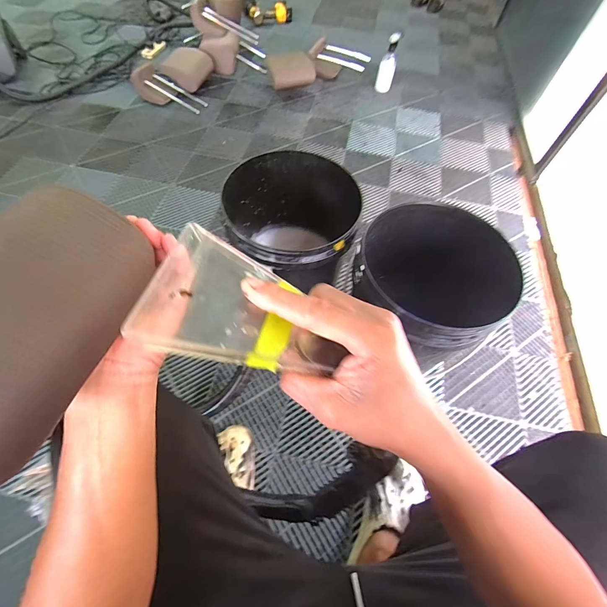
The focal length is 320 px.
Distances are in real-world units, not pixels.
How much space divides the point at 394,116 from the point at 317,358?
5.182 feet

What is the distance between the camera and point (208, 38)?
4.826 feet

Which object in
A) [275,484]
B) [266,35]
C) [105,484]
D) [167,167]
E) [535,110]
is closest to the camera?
[105,484]

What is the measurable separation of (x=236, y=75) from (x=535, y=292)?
1630 millimetres

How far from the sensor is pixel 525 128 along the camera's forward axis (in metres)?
1.390

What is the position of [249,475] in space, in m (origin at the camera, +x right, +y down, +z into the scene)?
(-0.118, 0.373, 0.693)

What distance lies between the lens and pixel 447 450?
0.223 metres

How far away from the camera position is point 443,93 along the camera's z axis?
5.092 ft

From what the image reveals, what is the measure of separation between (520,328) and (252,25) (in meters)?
2.083

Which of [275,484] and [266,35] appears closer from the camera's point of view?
[275,484]

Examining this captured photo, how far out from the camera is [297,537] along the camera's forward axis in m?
0.674

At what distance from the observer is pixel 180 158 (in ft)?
4.054

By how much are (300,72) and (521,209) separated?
1.095 m

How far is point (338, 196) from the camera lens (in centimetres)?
76.4

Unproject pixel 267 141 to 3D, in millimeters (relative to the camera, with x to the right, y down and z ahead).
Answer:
(-149, -662, 1308)

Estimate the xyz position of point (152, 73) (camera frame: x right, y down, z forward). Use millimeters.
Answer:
(-646, -982, 1363)

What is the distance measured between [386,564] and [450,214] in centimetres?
61.5

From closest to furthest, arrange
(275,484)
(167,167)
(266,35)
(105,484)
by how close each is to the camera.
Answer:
(105,484) < (275,484) < (167,167) < (266,35)

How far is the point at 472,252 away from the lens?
2.199ft

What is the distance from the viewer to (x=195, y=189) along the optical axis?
3.801 ft

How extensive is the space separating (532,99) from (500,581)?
1.812m

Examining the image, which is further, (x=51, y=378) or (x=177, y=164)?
(x=177, y=164)
